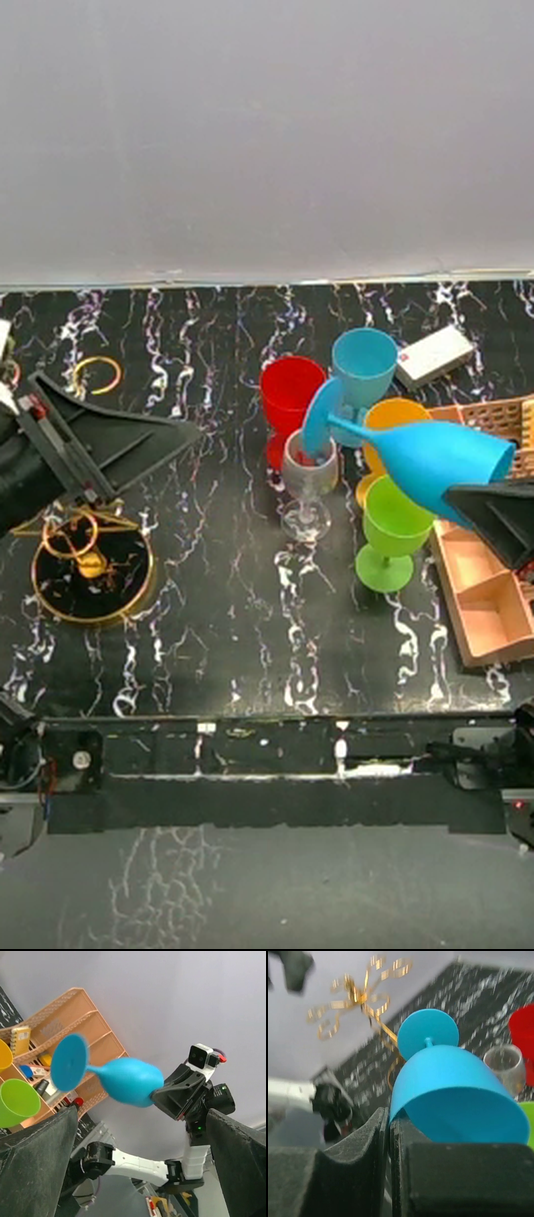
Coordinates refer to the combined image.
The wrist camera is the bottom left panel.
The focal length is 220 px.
From the viewpoint of this photo, the spot at (168, 1181) is 25 in away.
Subtracting the depth of the spot at (39, 1199) from that of the spot at (215, 983) gives 22 in.
From the viewpoint of this photo, the spot at (251, 963) is 24 in away.
The spot at (90, 1093) lies at roughly 32 in from the camera.
The spot at (262, 1095) is at a depth of 29 in.
The spot at (197, 1019) lies at roughly 28 in from the camera.
